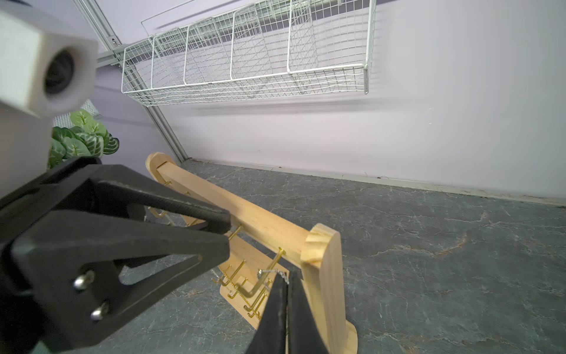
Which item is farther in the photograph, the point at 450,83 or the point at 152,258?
the point at 450,83

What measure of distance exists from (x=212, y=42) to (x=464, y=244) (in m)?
0.649

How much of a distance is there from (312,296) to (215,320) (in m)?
0.322

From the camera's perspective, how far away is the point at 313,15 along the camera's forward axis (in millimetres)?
373

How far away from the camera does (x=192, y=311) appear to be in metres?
0.371

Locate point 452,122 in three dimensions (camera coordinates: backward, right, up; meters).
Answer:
(-0.385, 0.326, 0.089)

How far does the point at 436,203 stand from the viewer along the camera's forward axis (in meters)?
0.424

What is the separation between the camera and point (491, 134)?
0.368m

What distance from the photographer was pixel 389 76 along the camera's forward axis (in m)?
0.389

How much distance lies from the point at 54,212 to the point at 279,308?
101mm

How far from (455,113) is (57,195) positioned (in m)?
0.527

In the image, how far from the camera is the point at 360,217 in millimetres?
440

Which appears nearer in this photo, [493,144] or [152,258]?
[152,258]

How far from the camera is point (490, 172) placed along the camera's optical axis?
408 mm

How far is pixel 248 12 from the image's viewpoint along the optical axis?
0.386 m

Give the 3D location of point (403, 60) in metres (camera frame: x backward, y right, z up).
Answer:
(-0.364, 0.219, 0.191)

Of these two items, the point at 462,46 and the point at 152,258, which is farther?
the point at 462,46

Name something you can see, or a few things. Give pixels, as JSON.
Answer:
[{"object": "thin silver necklace", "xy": [277, 271]}]
